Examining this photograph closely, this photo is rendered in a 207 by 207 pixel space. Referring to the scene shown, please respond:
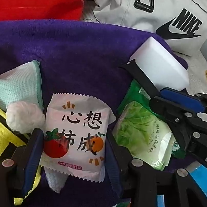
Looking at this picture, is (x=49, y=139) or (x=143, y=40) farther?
(x=143, y=40)

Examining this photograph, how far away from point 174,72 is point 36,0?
188 mm

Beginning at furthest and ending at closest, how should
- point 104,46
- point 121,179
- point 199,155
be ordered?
point 104,46
point 199,155
point 121,179

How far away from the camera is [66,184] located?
0.438ft

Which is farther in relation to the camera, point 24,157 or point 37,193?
point 37,193

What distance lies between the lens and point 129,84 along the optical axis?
210 millimetres

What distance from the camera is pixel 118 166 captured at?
3.15 inches

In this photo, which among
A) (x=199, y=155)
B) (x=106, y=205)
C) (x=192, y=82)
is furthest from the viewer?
(x=192, y=82)

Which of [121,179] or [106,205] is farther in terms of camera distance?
[106,205]

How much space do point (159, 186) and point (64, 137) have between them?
7.2 centimetres

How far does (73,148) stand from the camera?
107 mm

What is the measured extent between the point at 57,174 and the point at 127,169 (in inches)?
2.77

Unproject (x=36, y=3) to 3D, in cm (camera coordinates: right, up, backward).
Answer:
(-7.0, 11.3, -13.9)

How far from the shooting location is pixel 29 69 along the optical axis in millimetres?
146

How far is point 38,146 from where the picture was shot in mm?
95

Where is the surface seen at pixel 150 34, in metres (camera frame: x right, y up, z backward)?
(0.083, 0.112, -0.239)

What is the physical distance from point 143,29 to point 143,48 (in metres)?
0.078

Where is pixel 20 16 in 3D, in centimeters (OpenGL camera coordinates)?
(-9.4, 10.2, -14.5)

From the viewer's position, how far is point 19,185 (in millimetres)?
60

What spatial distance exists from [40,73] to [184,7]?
26.1 centimetres

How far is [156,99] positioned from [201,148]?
75 mm

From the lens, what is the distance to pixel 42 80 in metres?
0.164

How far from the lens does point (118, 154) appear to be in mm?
90
